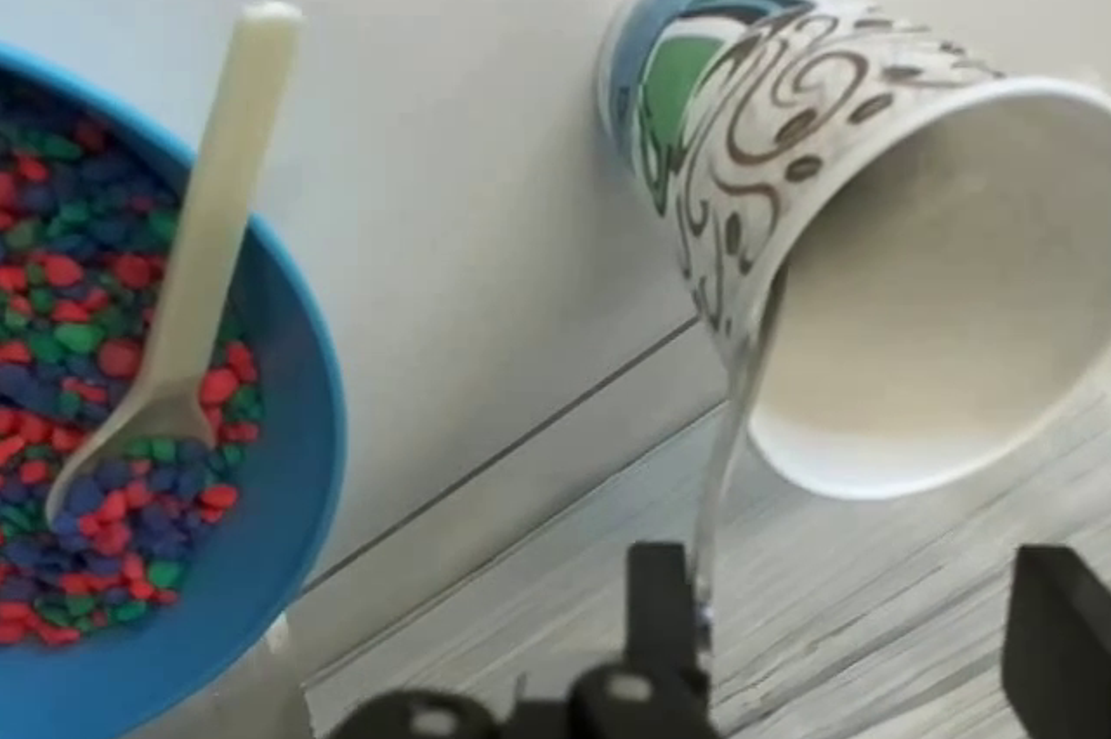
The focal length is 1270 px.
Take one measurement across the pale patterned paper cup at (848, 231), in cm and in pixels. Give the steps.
Actual size ≈ 8.1 cm
Opposite edges: (758, 450), (931, 31)
Size in the image = √((931 − 758)² + (450 − 31)²) = 453 px
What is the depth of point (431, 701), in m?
0.120
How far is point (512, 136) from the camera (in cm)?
30.2
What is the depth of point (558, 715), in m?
0.129
